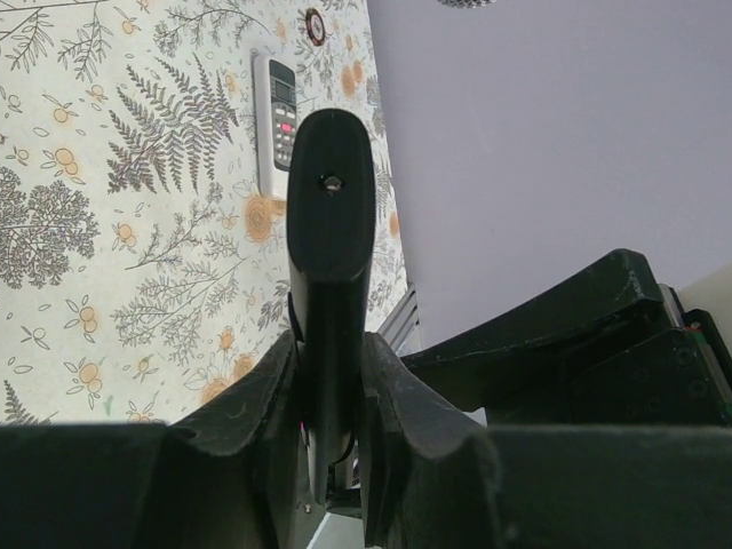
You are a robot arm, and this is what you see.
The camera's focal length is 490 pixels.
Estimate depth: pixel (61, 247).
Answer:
28.2 centimetres
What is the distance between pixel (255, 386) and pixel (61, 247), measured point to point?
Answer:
24.8 centimetres
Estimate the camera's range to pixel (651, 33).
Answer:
62.7 centimetres
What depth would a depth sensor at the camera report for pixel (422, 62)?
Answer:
73.4 centimetres
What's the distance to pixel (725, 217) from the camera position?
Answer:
67.1 centimetres
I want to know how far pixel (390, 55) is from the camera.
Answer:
74.5 centimetres
